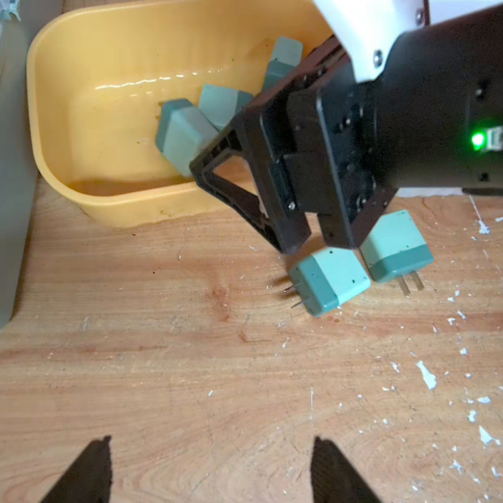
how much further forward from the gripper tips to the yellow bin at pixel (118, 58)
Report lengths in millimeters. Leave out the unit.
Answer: 283
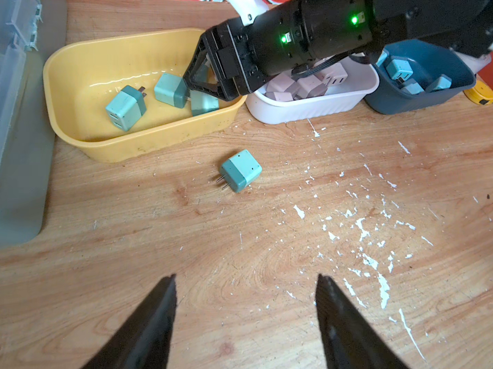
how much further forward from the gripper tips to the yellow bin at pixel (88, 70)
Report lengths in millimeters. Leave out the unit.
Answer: 294
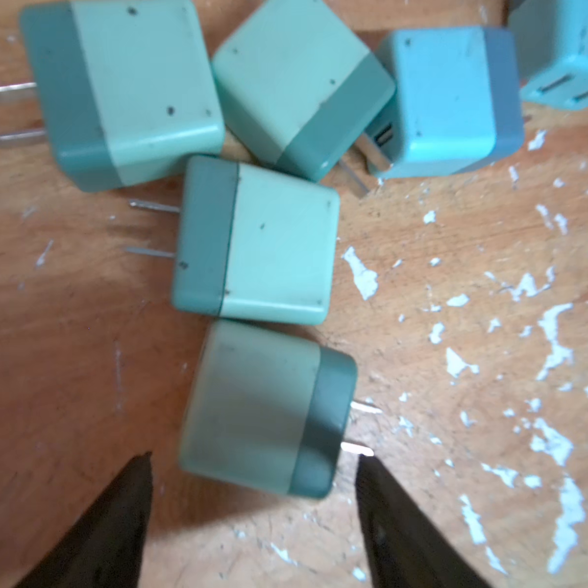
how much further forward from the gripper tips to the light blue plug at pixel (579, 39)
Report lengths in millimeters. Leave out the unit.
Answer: 81
